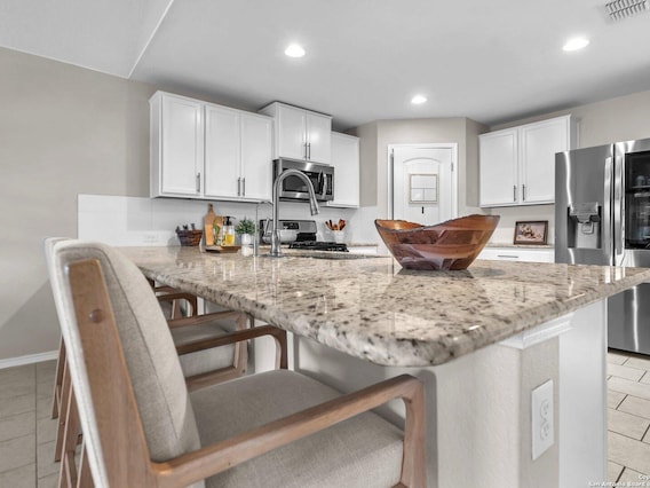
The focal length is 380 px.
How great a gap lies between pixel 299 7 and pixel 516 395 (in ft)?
8.14

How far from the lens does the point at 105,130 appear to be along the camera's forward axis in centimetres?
321

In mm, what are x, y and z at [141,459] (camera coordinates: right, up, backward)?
(-218, -255, -446)

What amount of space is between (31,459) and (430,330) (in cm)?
208

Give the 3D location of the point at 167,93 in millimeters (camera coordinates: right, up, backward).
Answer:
(-1335, 1274, -3192)

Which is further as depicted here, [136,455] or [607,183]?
[607,183]

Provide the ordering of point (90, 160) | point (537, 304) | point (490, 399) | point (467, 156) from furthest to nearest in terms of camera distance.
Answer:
1. point (467, 156)
2. point (90, 160)
3. point (490, 399)
4. point (537, 304)

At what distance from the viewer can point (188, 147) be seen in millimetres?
3309

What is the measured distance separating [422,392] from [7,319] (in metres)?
3.37

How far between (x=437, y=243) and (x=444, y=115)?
3972 mm

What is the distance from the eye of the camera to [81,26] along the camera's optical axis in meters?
2.69

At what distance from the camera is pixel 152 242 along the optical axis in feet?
11.3

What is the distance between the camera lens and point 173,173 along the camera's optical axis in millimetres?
3236

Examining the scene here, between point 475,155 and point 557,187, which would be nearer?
point 557,187

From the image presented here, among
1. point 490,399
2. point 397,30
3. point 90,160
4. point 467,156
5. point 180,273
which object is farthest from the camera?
point 467,156

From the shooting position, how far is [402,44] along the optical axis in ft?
9.29

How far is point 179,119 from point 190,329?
2.30 meters

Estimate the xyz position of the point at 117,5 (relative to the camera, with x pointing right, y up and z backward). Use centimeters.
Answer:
(-143, 164, -258)

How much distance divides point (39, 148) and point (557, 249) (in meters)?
4.50

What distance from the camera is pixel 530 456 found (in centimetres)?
73

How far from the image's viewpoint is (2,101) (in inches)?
110

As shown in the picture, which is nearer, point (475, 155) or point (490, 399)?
point (490, 399)

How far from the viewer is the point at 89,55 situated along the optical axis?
117 inches
